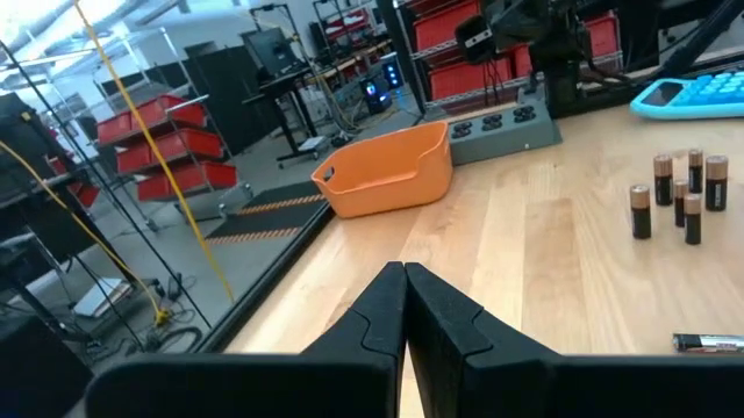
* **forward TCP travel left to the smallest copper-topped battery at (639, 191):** 0.20m
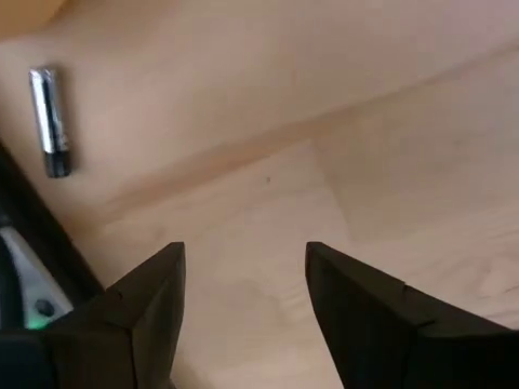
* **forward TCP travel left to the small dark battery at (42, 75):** 0.04m
